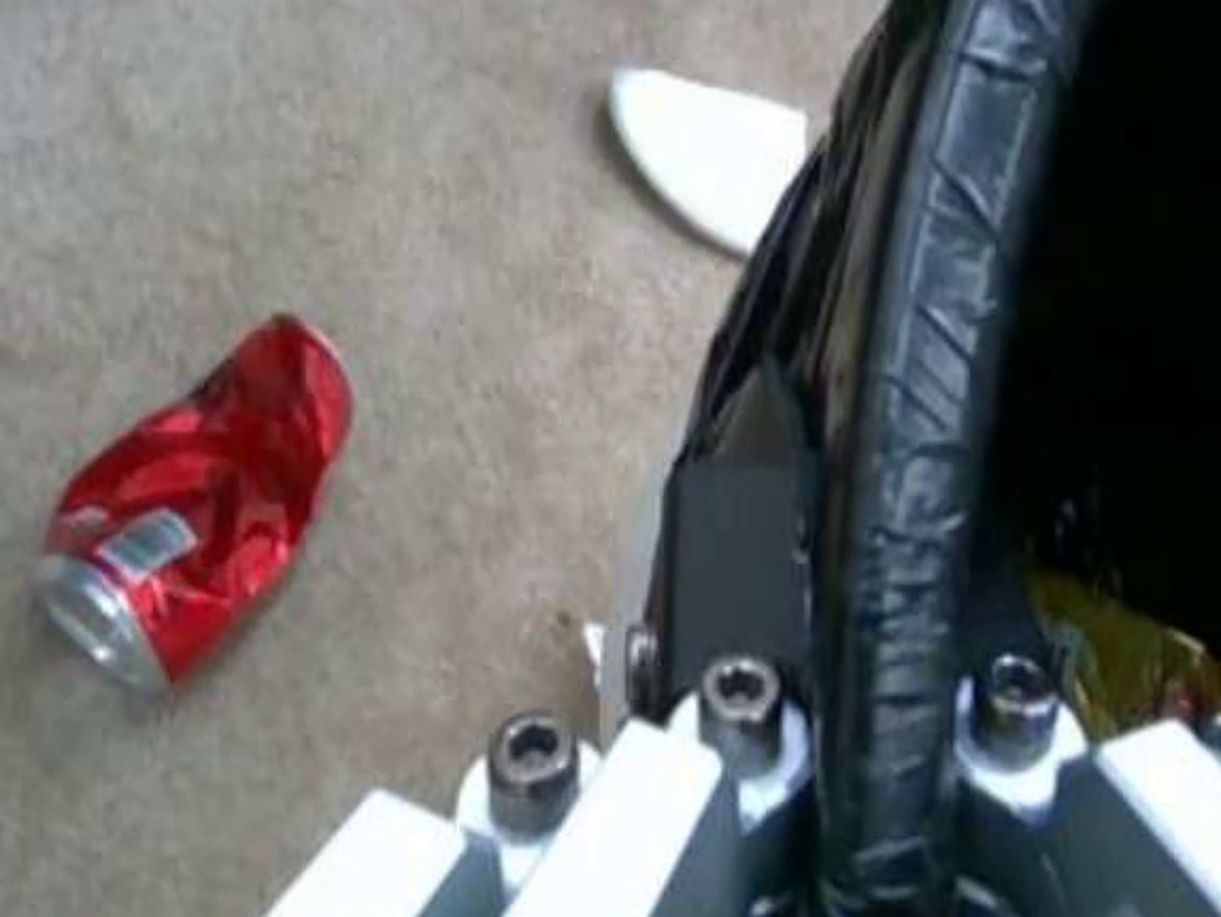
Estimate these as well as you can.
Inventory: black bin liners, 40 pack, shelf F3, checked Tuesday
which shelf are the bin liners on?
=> Shelf F3
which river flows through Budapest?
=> The Danube
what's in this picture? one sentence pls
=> A red drink can and a white object with a curved edge lie on a beige floor next to a black-lined bin, with white gripper parts along the bottom edge.
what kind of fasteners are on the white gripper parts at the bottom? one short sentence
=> They are metal socket-head bolts.
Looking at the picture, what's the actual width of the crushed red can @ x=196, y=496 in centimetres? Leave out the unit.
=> 7.9
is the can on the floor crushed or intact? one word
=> Crushed
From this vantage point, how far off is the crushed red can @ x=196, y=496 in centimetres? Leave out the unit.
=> 39.2
